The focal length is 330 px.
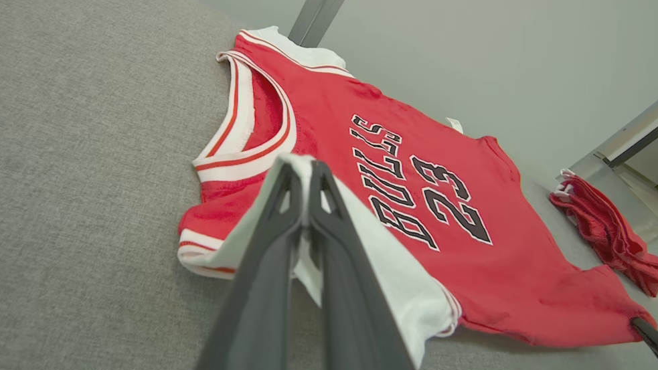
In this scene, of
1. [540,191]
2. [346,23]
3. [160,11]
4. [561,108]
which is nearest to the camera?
[160,11]

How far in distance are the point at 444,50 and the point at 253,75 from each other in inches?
25.74

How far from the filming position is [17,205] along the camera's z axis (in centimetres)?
13.9

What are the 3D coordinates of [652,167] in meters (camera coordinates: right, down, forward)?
(3.513, -0.190, 3.732)

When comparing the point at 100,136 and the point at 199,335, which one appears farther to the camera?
the point at 100,136

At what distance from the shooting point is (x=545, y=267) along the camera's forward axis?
36.2 cm

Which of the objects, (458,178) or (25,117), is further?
(458,178)

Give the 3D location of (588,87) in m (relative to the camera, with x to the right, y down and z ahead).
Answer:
(0.708, -0.267, 0.918)

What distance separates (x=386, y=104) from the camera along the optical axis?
43.4cm

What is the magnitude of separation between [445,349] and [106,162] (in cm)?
24.6

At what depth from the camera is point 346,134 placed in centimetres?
31.9

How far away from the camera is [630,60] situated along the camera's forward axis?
870 mm

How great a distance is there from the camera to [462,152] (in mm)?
455

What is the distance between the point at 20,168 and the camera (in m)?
0.147

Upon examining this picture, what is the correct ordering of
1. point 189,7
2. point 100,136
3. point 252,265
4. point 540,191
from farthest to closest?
1. point 540,191
2. point 189,7
3. point 100,136
4. point 252,265

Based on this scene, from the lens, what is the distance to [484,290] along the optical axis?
287 mm

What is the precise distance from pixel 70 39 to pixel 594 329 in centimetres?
49.6

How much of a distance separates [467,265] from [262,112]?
0.706 feet

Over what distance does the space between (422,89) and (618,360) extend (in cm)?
66.8

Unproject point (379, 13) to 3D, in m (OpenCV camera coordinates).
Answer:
(0.114, -0.385, 0.708)

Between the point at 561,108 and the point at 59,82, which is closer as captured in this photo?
the point at 59,82

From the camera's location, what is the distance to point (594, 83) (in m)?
0.911

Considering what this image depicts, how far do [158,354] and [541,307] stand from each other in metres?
0.316
